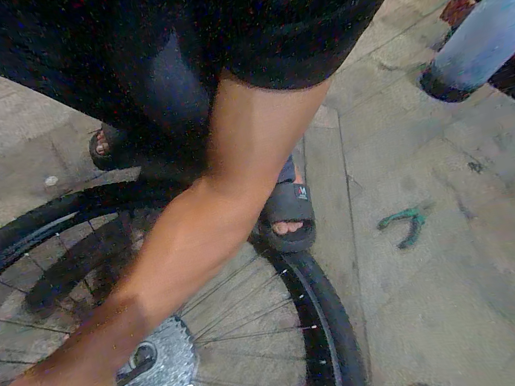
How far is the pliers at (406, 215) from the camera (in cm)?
54.3
